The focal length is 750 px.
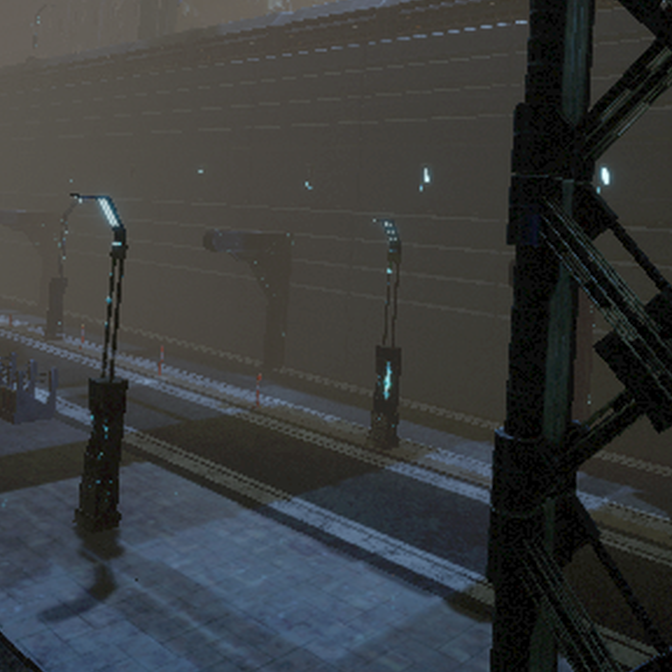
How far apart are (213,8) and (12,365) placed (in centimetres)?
4475

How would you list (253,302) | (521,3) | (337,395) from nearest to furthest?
(521,3) → (337,395) → (253,302)

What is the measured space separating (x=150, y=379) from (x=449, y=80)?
1375cm

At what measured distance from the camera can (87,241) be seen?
38.6 m

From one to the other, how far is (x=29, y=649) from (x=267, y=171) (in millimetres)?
21381

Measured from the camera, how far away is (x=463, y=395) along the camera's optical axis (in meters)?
23.4

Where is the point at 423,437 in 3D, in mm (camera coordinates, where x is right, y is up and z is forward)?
(2373, -2506, 20564)

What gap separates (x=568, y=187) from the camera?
688 centimetres

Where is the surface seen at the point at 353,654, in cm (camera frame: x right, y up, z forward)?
(28, -393, 1061)

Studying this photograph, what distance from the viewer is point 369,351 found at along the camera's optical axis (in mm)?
26000

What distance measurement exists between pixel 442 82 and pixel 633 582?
15626 mm

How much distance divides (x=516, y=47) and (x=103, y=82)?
24309mm

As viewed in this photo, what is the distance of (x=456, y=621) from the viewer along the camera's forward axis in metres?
11.5

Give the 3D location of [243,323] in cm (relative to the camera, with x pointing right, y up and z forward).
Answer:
(-359, 74, 3060)

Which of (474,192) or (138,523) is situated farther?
(474,192)

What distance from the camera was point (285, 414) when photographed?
72.5ft

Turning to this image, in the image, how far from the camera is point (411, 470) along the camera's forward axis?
17.9 meters

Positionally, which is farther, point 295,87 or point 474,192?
point 295,87

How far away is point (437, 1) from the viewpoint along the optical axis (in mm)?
23305

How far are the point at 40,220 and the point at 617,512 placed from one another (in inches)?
1300

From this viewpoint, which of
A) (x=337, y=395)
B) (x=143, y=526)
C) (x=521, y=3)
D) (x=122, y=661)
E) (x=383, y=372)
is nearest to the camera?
(x=122, y=661)

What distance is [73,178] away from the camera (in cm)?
3993

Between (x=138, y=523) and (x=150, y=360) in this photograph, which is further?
(x=150, y=360)
